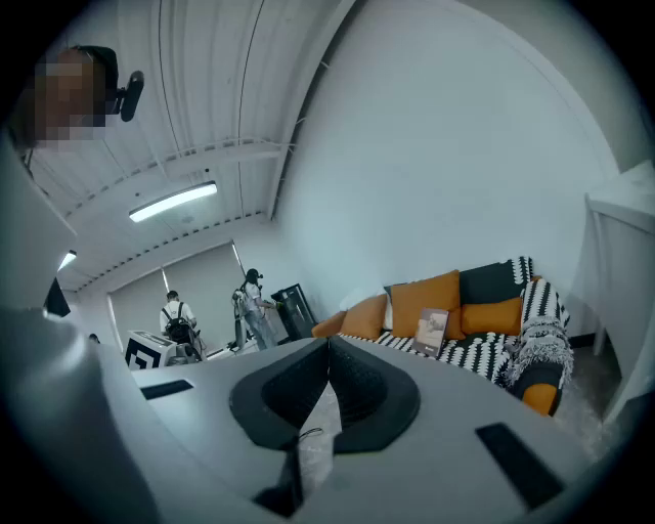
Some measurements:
For this photo, is the spot at pixel (293, 300) or the spot at pixel (337, 248) closer to the camera?
the spot at pixel (337, 248)
How much distance separates the camera from the spot at pixel (214, 214)? Round it. Spell it out.
eight feet
closer one? the spot at pixel (310, 185) / the spot at pixel (228, 279)
the spot at pixel (310, 185)
Quick one: depth of the spot at pixel (278, 253)? Round it. Spell it out.
ten feet
What's the distance to the spot at pixel (388, 262) from the camera position? Round it. Spell it out.
four feet
Estimate, in the real 3D scene, the distance from the spot at pixel (337, 248) to the spot at pixel (214, 214). Round it. Spell it out.
eight feet
